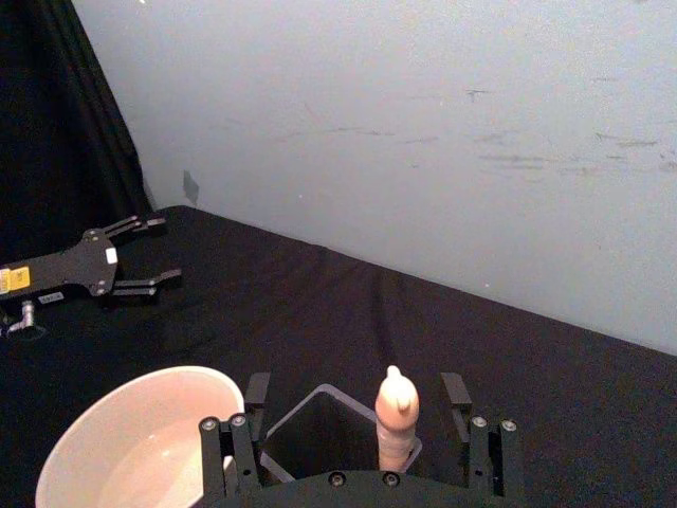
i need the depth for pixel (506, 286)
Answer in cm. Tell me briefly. Around 44.7 centimetres.
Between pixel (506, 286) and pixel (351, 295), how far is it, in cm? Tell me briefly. Looks like 17.4 centimetres.
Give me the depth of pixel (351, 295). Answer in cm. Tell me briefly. Its depth is about 50.3 centimetres.
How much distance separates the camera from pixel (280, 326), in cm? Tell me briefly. It's 47.2 centimetres away.
